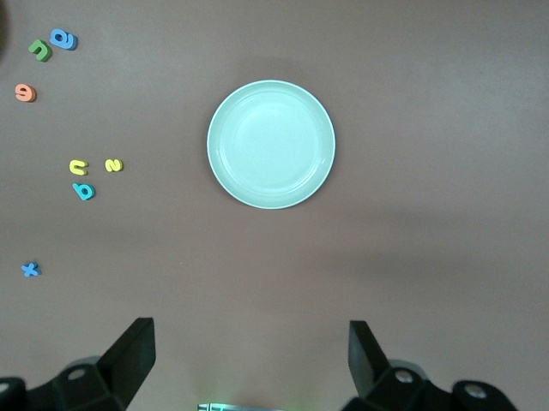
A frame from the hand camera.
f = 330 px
For the spot at pixel (303, 45) versus the spot at pixel (198, 366), the deeper object is the spot at pixel (198, 366).
The picture puts the spot at pixel (280, 57) at a depth of 508 mm.
The spot at pixel (497, 313) appears at a camera distance of 607 mm.
